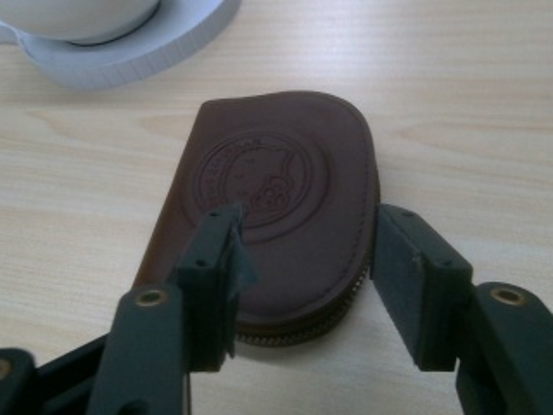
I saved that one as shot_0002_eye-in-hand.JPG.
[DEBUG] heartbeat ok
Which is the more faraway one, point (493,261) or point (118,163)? point (118,163)
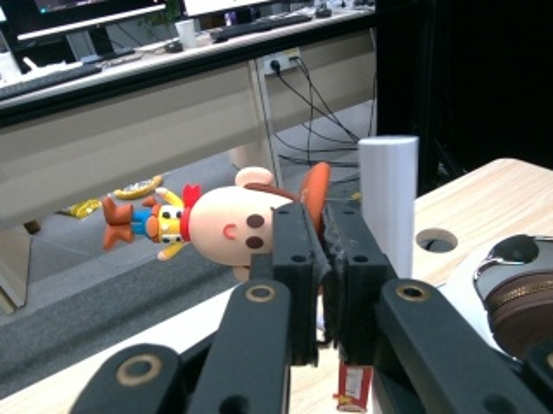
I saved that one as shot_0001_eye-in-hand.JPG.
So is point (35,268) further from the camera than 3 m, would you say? no
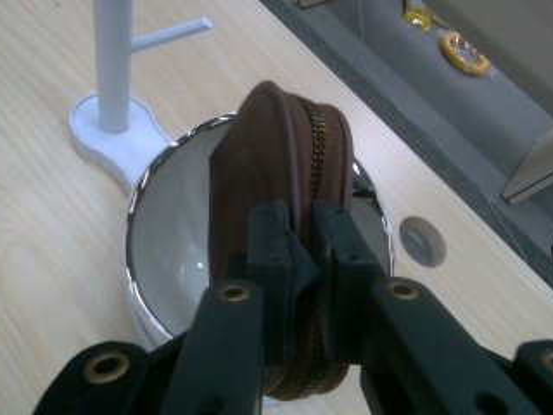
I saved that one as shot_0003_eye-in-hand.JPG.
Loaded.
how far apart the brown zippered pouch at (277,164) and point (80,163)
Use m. 0.185 m
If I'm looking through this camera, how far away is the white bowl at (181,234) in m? 0.191 m
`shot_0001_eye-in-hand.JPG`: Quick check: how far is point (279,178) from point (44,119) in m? 1.021 m
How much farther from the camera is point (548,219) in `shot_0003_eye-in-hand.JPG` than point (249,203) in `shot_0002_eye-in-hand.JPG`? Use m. 1.432 m
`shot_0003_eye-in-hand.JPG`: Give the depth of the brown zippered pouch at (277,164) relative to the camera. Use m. 0.124 m
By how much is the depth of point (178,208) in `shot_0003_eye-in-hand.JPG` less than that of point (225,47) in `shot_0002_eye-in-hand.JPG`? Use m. 0.053 m
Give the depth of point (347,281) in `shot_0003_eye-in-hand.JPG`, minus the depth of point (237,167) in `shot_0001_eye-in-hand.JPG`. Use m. -2.216 m
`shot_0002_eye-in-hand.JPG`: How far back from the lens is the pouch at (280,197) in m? 0.143 m
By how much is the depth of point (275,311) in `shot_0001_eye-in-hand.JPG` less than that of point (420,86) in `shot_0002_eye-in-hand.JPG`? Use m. 0.128 m
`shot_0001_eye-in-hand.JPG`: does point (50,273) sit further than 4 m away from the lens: no
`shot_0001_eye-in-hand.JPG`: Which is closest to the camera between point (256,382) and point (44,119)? point (256,382)
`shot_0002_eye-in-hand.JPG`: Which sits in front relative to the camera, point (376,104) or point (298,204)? point (298,204)
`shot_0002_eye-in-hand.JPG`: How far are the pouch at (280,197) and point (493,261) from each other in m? 0.084 m
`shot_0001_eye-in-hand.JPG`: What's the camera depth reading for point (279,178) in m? 1.891 m
